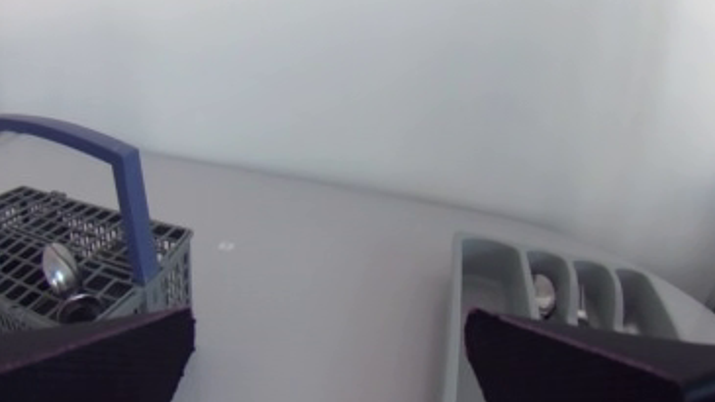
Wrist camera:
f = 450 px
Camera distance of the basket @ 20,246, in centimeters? roughly 27.6 cm
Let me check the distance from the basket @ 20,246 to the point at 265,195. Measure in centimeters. roughly 45.7 cm
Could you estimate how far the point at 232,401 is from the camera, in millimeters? roughly 330 mm
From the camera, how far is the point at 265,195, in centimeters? roughly 71.7 cm
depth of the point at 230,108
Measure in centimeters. roughly 78.1 cm
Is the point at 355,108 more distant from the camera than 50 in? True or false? false
